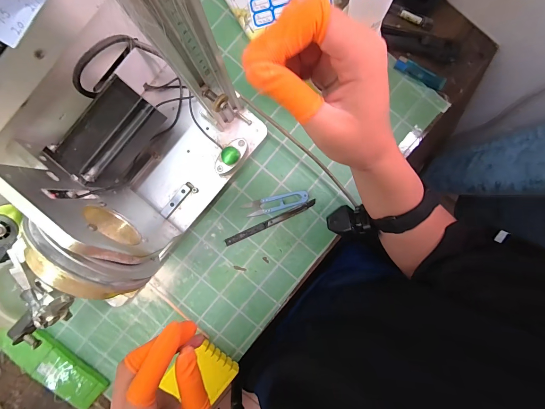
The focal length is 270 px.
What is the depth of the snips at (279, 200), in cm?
41.0
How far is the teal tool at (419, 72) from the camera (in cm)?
39.6
